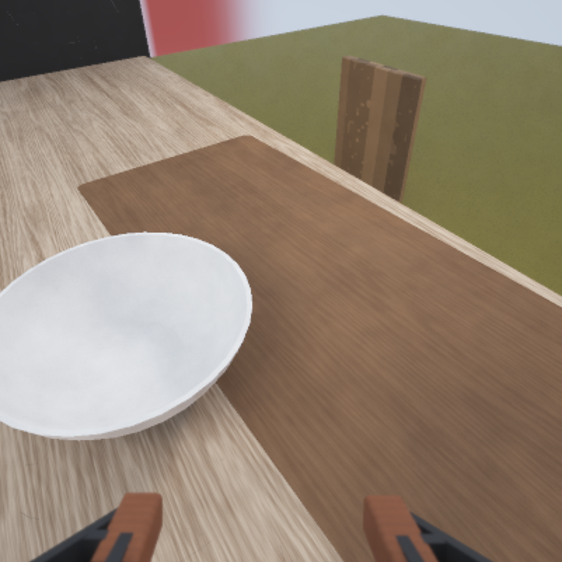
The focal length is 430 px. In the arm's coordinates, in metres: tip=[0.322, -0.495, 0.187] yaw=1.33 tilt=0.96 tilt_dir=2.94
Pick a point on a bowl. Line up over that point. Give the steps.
Bowl: pixel (110, 337)
Going straight down, the gripper lands: below the picture
Offset right in the picture ≈ -0.109 m
Offset up in the picture ≈ 0.165 m
Picture right, in the arm's axes = (cos(yaw), sin(yaw)) = (cos(1.33), sin(1.33)) = (0.238, 0.971)
Picture up, in the arm's axes = (-sin(yaw), cos(yaw)) = (-0.971, 0.238)
Move = offset right · picture right + offset up · picture up = -0.109 · (0.238, 0.971) + 0.165 · (-0.971, 0.238) = (-0.186, -0.067) m
New position = tip + move = (0.322, -0.495) + (-0.186, -0.067) = (0.136, -0.562) m
Length of the move = √((-0.186)² + (-0.067)²) = 0.198 m
Lined up before the move (within 0.02 m)? 0.198 ≥ 0.02, so no
